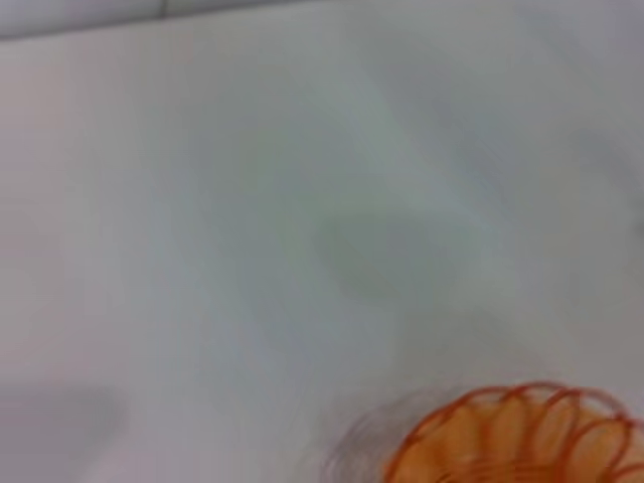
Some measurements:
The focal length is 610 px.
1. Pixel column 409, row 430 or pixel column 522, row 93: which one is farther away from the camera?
Pixel column 522, row 93
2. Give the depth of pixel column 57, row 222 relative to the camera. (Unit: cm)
Approx. 32.2 cm
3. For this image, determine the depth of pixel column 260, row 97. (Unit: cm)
Approx. 41.7 cm
